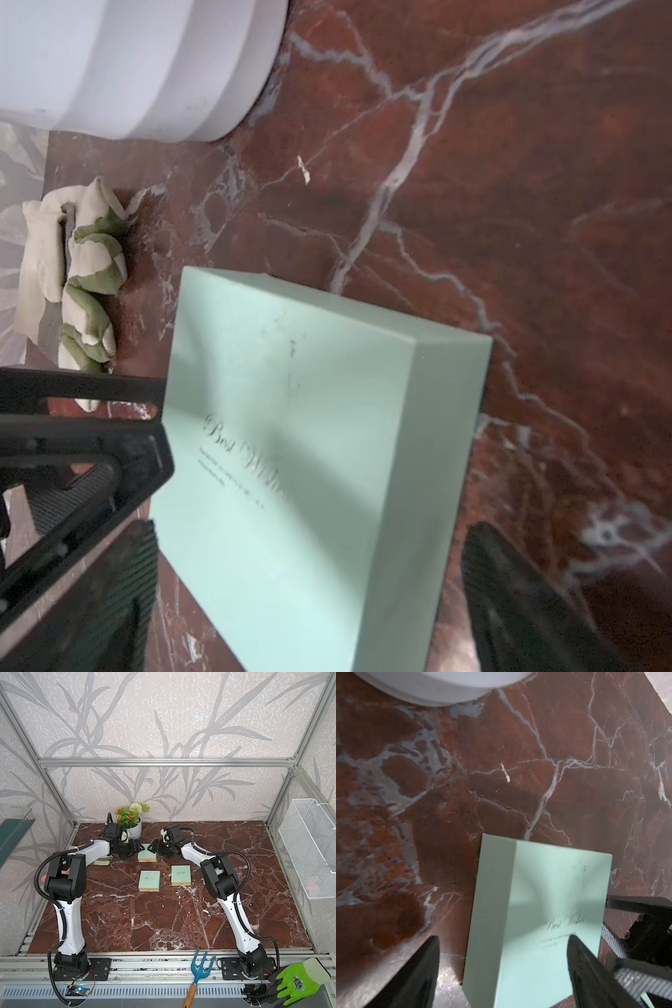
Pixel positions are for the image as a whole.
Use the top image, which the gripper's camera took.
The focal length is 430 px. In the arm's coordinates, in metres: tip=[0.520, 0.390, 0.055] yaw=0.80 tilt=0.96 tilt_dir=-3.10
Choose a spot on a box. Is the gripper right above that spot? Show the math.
Box: pixel (302, 373)
Where the gripper would land: (310, 537)
Error right in the image ≈ -0.002 m
Error up in the image ≈ 0.034 m
Image right, in the arm's axes = (cos(yaw), sin(yaw)) = (cos(0.80), sin(0.80)) = (0.697, 0.717)
Image up, in the arm's axes = (-sin(yaw), cos(yaw)) = (-0.717, 0.697)
Move = error right · image right + error up · image up = -0.002 · (0.697, 0.717) + 0.034 · (-0.717, 0.697) = (-0.026, 0.022) m
Target = tip + move = (0.520, 0.390) + (-0.026, 0.022) = (0.494, 0.412) m
Distance to move = √((-0.026)² + 0.022²) = 0.034 m
Lined up (within 0.02 m)? 0.034 ≥ 0.02, so no
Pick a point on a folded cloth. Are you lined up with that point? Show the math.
Folded cloth: pixel (81, 283)
Where the gripper would land: (310, 537)
Error right in the image ≈ -0.250 m
Error up in the image ≈ 0.085 m
Image right, in the arm's axes = (cos(yaw), sin(yaw)) = (cos(0.80), sin(0.80)) = (0.697, 0.717)
Image up, in the arm's axes = (-sin(yaw), cos(yaw)) = (-0.717, 0.697)
Move = error right · image right + error up · image up = -0.250 · (0.697, 0.717) + 0.085 · (-0.717, 0.697) = (-0.235, -0.120) m
Target = tip + move = (0.520, 0.390) + (-0.235, -0.120) = (0.285, 0.270) m
Distance to move = √((-0.235)² + (-0.120)²) = 0.264 m
Lined up (within 0.02 m)? 0.264 ≥ 0.02, so no
